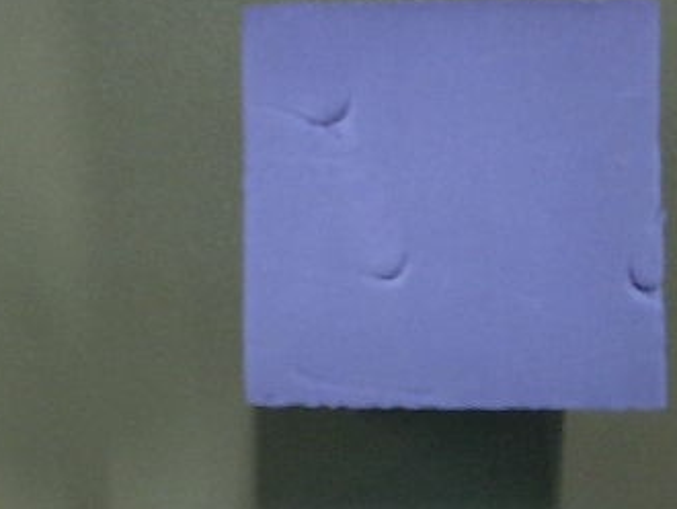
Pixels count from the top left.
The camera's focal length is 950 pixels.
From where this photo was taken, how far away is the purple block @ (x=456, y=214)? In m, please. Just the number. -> 0.138
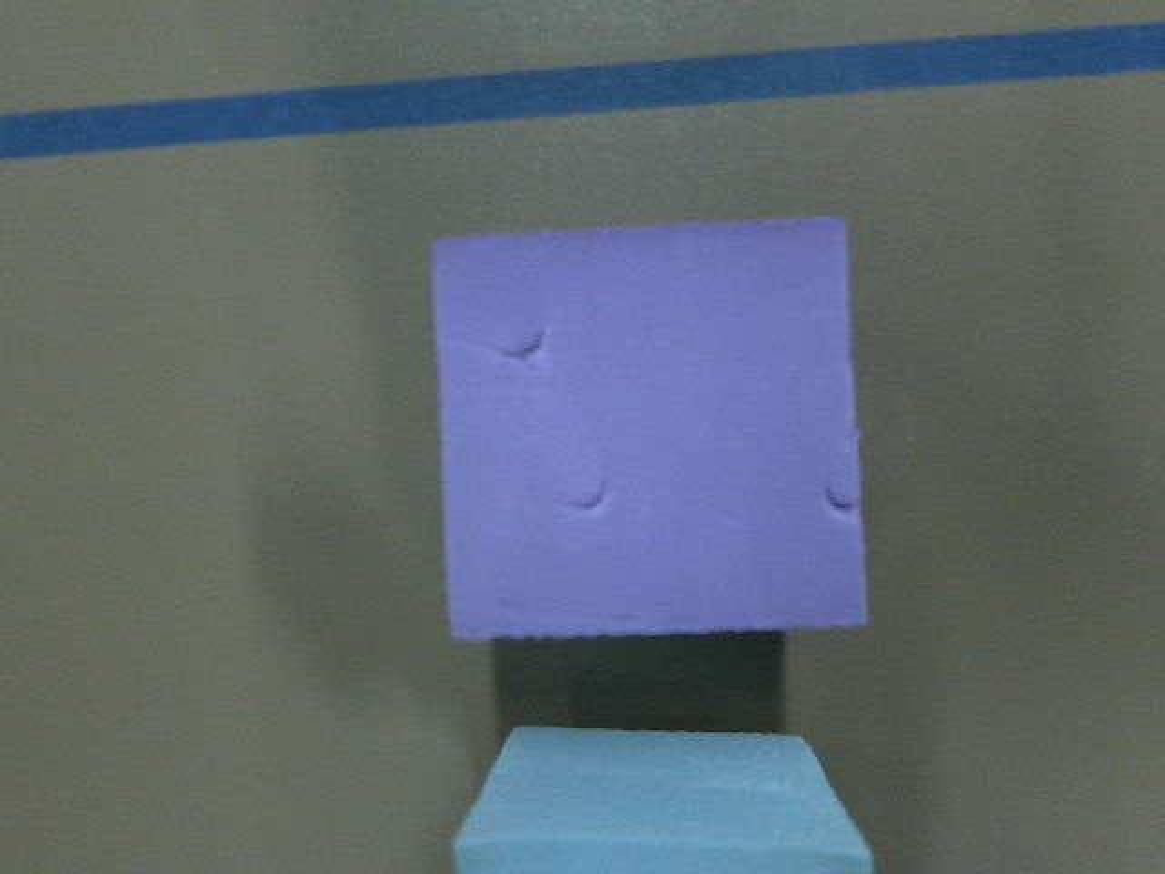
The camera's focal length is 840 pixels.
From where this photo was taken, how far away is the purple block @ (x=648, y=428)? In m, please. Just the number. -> 0.122
